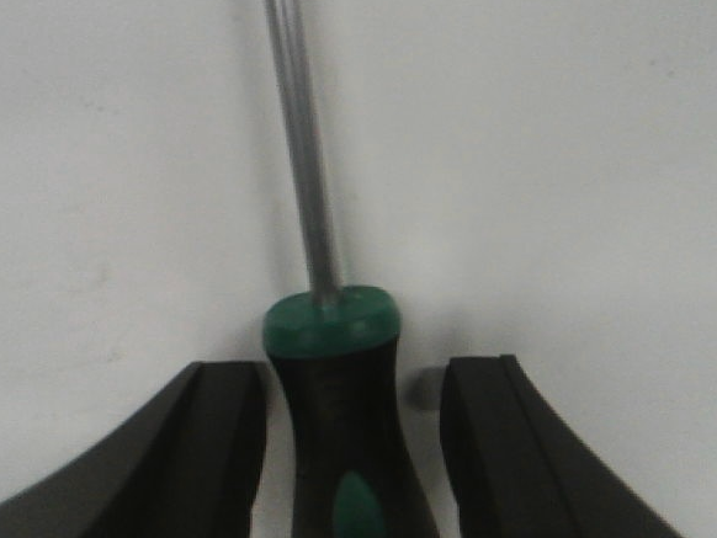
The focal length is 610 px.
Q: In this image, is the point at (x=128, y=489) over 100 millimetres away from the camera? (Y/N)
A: N
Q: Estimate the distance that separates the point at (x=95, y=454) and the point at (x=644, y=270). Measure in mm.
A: About 112 millimetres, straight-line.
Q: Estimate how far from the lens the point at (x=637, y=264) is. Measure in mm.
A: The point at (x=637, y=264) sits about 132 millimetres away.
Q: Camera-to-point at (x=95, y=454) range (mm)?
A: 80 millimetres or so.
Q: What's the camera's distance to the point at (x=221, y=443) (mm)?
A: Around 90 millimetres.
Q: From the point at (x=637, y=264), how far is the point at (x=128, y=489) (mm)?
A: 109 millimetres or so.
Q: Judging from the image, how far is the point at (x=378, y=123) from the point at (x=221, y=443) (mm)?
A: Roughly 66 millimetres in a straight line.
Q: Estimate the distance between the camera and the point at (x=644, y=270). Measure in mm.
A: I'd say 133 millimetres.
